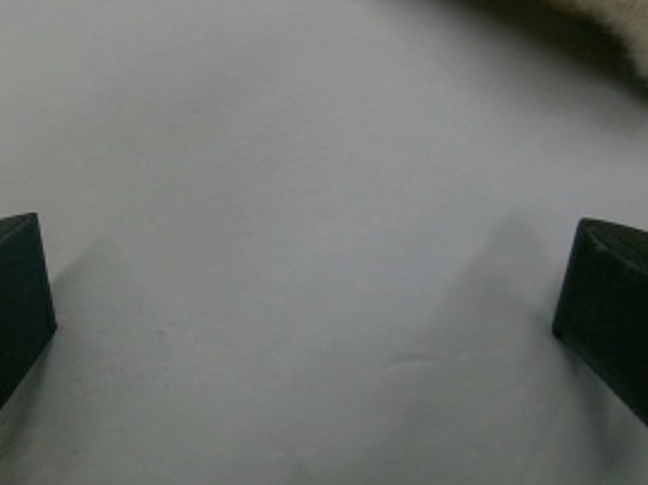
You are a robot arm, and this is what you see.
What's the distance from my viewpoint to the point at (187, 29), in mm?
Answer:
The camera is 125 millimeters from the point at (187, 29).
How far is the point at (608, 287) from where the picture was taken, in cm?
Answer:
It's about 8.0 centimeters away.
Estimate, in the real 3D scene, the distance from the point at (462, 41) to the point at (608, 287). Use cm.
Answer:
About 7.9 centimeters.
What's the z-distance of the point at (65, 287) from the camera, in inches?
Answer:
The point at (65, 287) sits about 3.7 inches away.
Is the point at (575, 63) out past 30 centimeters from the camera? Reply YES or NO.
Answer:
NO
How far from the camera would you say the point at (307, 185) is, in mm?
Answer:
I'd say 111 millimeters.
